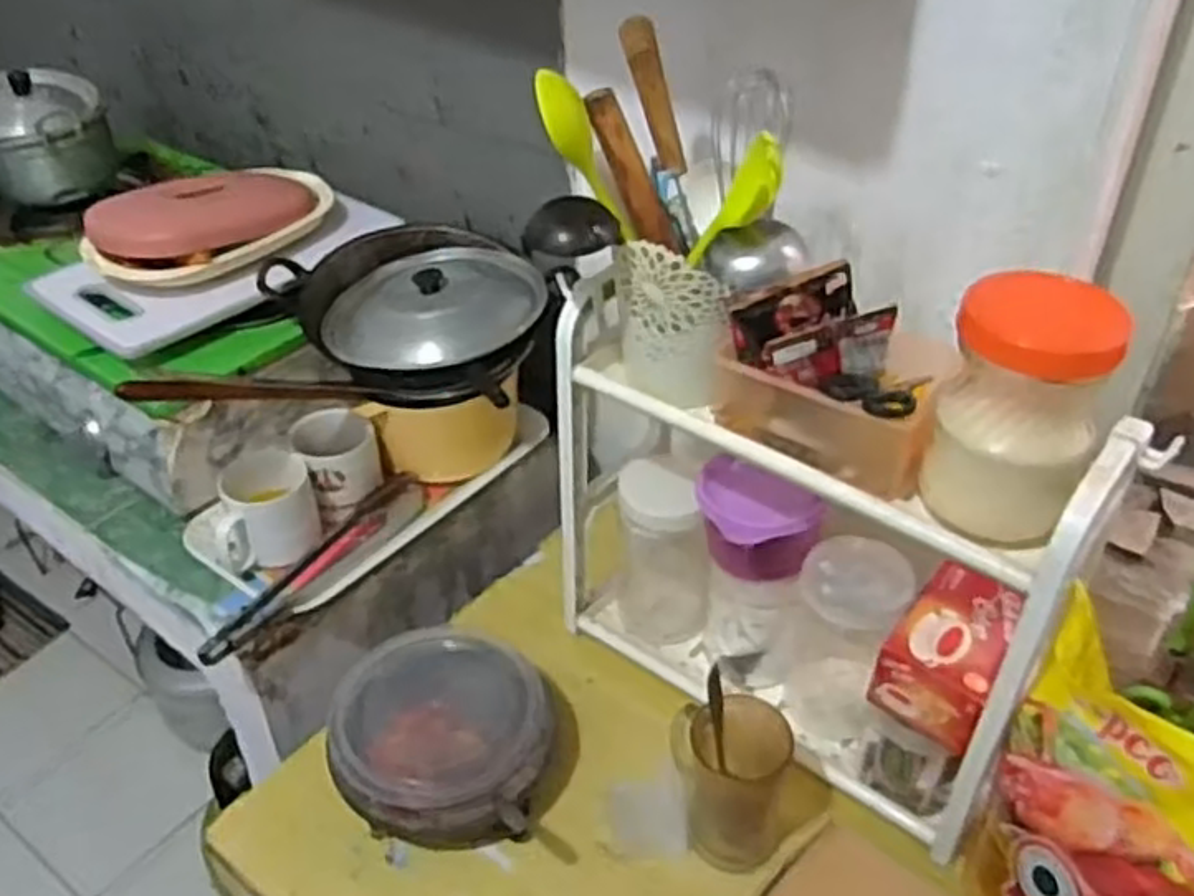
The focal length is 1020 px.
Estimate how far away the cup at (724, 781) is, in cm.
81.4
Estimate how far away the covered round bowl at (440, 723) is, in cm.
87.0
